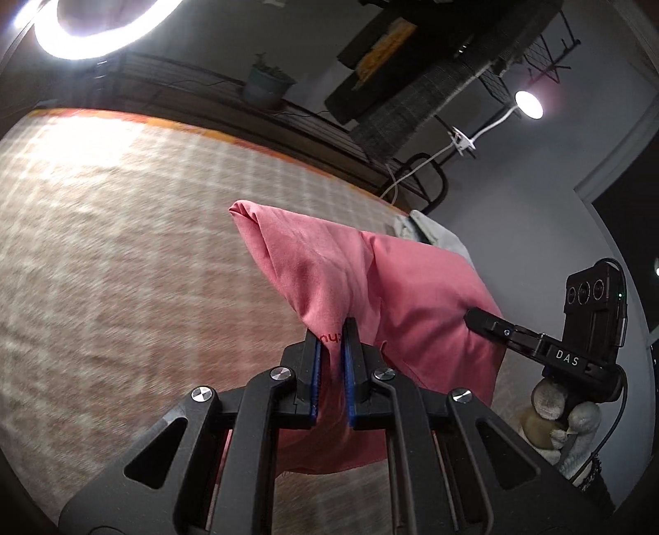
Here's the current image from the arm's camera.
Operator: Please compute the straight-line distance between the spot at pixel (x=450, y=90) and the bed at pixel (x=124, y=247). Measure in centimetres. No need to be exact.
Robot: Going straight from the spot at pixel (x=450, y=90) to the bed at pixel (x=124, y=247) covers 76 centimetres.
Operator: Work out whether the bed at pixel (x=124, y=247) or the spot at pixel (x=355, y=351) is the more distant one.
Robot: As for the bed at pixel (x=124, y=247) and the spot at pixel (x=355, y=351), the farther away is the bed at pixel (x=124, y=247).
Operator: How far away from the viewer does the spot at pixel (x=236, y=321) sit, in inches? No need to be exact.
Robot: The depth of the spot at pixel (x=236, y=321) is 9 inches.
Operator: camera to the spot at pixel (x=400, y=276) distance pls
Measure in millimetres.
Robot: The spot at pixel (x=400, y=276) has a depth from the camera of 175 millimetres.
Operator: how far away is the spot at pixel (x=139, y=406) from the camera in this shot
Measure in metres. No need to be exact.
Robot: The spot at pixel (x=139, y=406) is at a depth of 0.13 metres.
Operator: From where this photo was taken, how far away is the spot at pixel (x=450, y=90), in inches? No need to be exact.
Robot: Measured from the camera, the spot at pixel (x=450, y=90) is 20 inches away.
